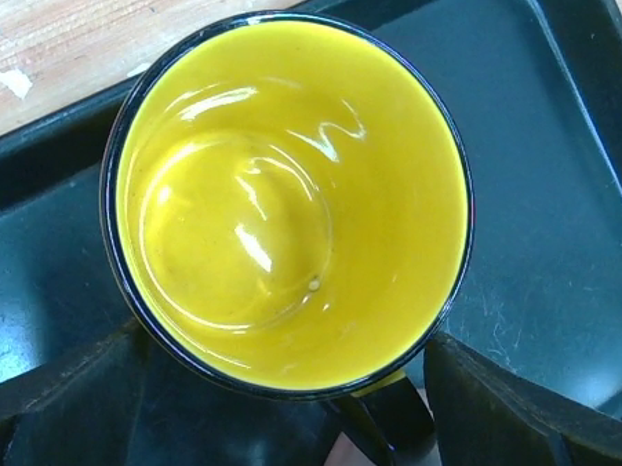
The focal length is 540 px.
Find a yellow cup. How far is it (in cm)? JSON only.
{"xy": [279, 199], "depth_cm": 18.0}
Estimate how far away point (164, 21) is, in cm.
19.6
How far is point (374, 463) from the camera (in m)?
0.165
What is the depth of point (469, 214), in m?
0.133
